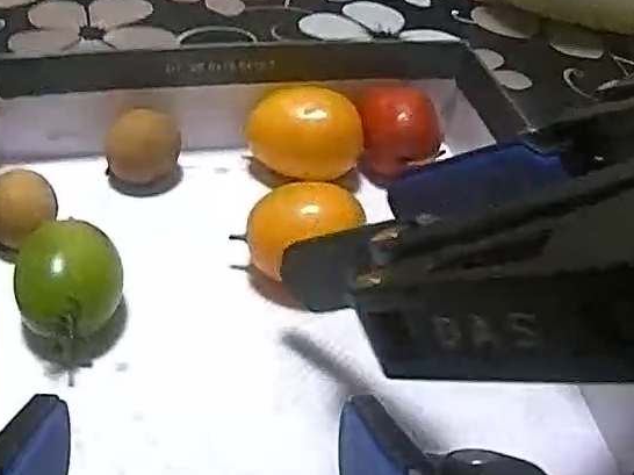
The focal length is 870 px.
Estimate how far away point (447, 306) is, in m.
0.139
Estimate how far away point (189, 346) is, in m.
0.242
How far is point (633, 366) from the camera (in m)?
0.113
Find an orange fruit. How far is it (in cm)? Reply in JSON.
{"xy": [301, 131], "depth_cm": 28.3}
